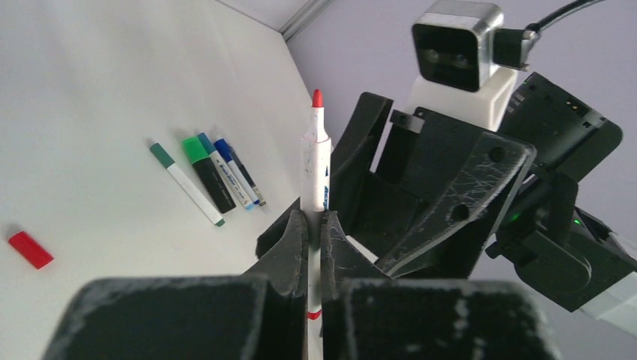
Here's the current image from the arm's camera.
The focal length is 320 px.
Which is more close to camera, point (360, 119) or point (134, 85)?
point (360, 119)
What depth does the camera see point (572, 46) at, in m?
0.543
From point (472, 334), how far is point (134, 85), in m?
0.459
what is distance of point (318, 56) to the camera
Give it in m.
0.807
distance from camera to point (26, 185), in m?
0.268
